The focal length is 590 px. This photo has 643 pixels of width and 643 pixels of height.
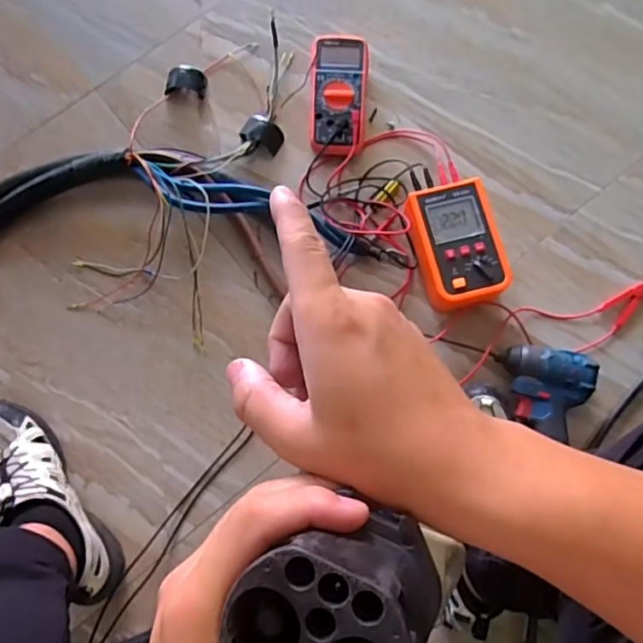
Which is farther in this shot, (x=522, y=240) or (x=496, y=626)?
(x=522, y=240)

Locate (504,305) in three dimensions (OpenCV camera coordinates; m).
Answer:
(0.258, -0.022, 0.830)

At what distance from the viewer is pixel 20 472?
0.691m

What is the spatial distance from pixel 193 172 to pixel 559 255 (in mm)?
531

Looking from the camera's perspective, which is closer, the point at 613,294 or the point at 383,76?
the point at 613,294

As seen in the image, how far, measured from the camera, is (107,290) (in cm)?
83.5

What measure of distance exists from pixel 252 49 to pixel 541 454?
0.860 meters

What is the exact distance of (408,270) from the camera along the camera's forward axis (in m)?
0.824

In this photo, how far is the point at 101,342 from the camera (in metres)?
0.819

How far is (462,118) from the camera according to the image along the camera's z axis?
896 millimetres

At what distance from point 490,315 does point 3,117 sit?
0.790 meters

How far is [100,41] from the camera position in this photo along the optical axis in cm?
93.2

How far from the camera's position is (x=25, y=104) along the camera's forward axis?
909 mm

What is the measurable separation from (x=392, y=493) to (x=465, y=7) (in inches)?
36.93

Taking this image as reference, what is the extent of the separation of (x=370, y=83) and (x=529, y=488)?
2.652 ft

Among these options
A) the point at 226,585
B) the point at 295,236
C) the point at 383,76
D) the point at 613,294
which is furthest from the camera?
the point at 383,76

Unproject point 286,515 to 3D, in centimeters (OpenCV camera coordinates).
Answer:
(-1.3, 6.9, 21.0)

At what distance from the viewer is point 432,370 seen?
0.812ft

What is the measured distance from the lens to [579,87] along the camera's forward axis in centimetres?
92.9

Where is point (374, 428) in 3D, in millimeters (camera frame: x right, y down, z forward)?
(21, 41, 226)

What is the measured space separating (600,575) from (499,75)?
2.876 ft

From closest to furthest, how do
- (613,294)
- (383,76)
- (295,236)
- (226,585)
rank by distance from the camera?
(226,585), (295,236), (613,294), (383,76)
